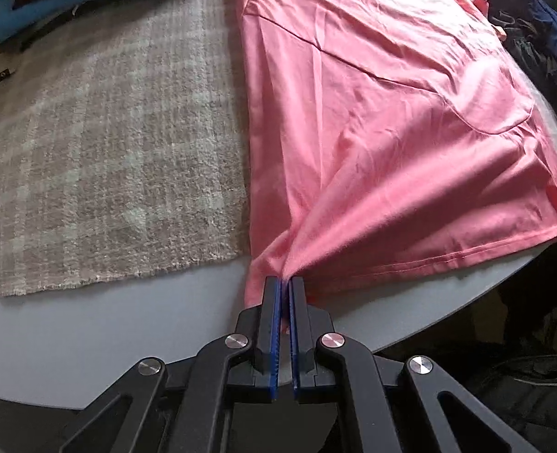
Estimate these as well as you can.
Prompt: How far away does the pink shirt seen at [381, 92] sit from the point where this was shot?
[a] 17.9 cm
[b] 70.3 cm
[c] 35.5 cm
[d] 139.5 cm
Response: [a] 17.9 cm

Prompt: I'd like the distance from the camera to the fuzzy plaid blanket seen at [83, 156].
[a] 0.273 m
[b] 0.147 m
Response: [b] 0.147 m

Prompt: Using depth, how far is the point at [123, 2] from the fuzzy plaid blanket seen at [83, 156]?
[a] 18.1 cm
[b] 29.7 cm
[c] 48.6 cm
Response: [a] 18.1 cm

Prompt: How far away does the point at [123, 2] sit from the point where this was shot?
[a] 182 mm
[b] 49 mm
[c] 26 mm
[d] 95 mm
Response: [a] 182 mm

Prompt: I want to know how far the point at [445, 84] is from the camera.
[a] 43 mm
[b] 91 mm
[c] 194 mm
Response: [c] 194 mm

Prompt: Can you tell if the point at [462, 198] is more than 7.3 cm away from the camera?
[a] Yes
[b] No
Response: [a] Yes

